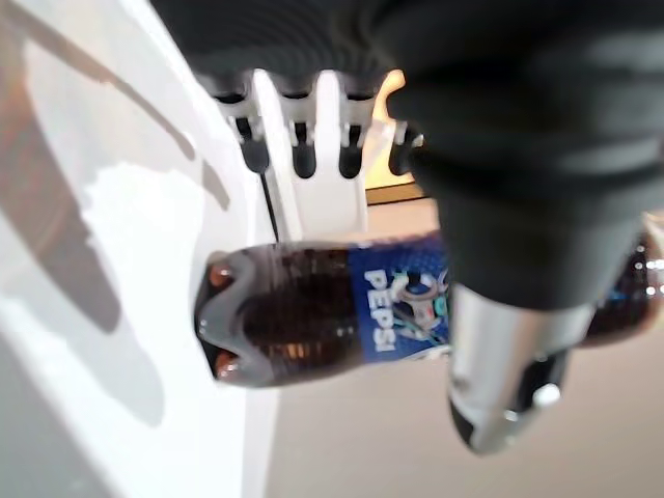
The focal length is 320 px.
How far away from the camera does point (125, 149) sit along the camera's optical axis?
0.301ft

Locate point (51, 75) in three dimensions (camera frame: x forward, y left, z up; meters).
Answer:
(0.068, 0.061, 0.041)

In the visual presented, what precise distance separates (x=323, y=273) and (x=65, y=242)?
0.07 metres

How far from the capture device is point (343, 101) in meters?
0.13

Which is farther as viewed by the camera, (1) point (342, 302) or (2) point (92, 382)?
(1) point (342, 302)

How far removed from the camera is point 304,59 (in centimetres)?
7.0

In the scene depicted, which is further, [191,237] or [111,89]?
[191,237]

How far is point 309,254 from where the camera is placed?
5.00 inches

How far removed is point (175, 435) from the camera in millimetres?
107

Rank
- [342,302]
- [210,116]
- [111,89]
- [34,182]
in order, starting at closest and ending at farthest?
1. [34,182]
2. [111,89]
3. [342,302]
4. [210,116]

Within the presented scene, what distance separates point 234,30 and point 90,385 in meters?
0.08

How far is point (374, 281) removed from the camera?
0.12 m

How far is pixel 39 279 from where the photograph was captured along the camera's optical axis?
6.2cm

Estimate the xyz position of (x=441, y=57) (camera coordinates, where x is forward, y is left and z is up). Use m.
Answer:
(0.048, -0.015, 0.031)

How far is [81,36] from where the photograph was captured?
78 millimetres

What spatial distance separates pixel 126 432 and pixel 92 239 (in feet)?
0.16

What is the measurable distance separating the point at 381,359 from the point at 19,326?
0.340 feet
